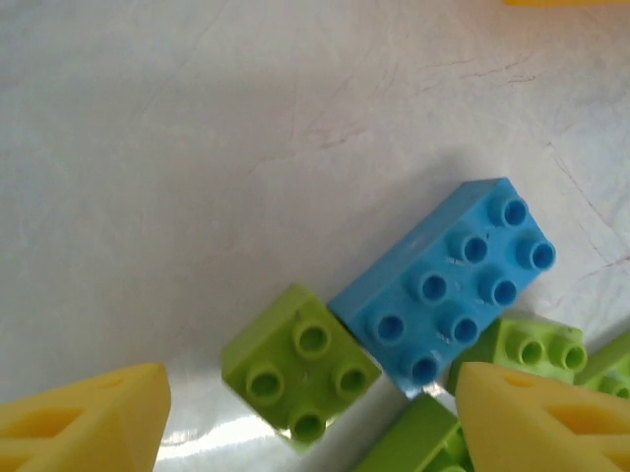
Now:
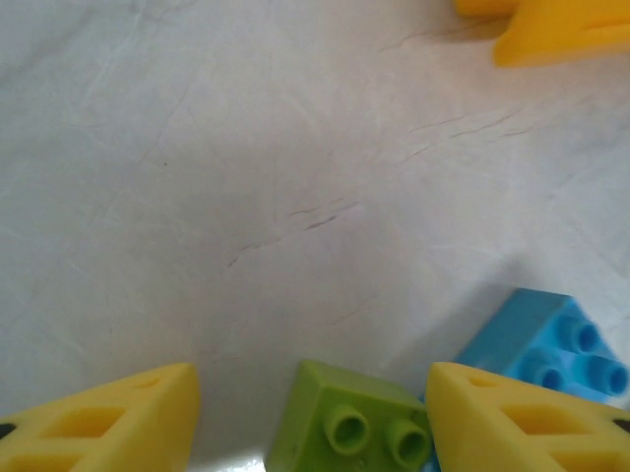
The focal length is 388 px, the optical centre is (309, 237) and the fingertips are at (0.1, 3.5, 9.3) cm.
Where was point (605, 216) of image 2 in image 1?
[599, 169]
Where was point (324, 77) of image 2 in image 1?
[346, 9]
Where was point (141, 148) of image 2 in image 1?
[177, 59]
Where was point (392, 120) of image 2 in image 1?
[405, 56]
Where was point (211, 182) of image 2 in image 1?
[237, 96]
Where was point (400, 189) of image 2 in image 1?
[406, 121]
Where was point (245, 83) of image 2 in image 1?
[274, 7]
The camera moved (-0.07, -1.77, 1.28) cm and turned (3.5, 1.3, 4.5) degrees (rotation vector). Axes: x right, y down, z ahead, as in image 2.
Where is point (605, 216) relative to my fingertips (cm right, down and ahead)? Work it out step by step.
Same point in image 1: (599, 169)
Lens distortion: small
With the camera's turn undone = (599, 169) rotated by (-3.5, -1.3, -4.5) degrees = (578, 173)
Parallax in y = 173 − 216 = -43 px
Pixels from centre = 173 − 237 = -64 px
Depth = (focal length × move down − pixels from centre × move ahead) ÷ parallax = (388 × (-1.77) − (-64) × 1.28) ÷ (-43) = (-686.76 − (-81.92)) ÷ (-43) = -604.84 ÷ (-43) = 14.1 cm
Right of the camera = (x − centre x) × depth ÷ focal length = (605 − 309) × 14.1 ÷ 388 = 10.8 cm
Down from the camera = (y − centre y) × depth ÷ focal length = (216 − 237) × 14.1 ÷ 388 = -0.8 cm
From the fingertips = (right, down, depth) − fingertips = (10.8, -0.8, 14.1) − (0.1, 3.5, 9.3) = (10.7, -4.3, 4.8) cm
Is that point where the fingertips would close? no
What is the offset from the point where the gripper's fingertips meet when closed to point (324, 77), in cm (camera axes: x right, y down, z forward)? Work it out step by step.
Same point in image 1: (346, 9)
Lens distortion: small
With the camera's turn undone = (346, 9) rotated by (-3.5, -1.3, -4.5) degrees = (320, 38)
Parallax in y = 38 − 77 = -39 px
Pixels from centre = 38 − 237 = -199 px
Depth = (focal length × move down − pixels from centre × move ahead) ÷ parallax = (388 × (-1.77) − (-199) × 1.28) ÷ (-39) = (-686.76 − (-254.72)) ÷ (-39) = -432.04 ÷ (-39) = 11.1 cm
Right of the camera = (x − centre x) × depth ÷ focal length = (324 − 309) × 11.1 ÷ 388 = 0.4 cm
Down from the camera = (y − centre y) × depth ÷ focal length = (77 − 237) × 11.1 ÷ 388 = -4.6 cm
From the fingertips = (right, down, depth) − fingertips = (0.4, -4.6, 11.1) − (0.1, 3.5, 9.3) = (0.3, -8.1, 1.8) cm
Is that point where the fingertips would close? no
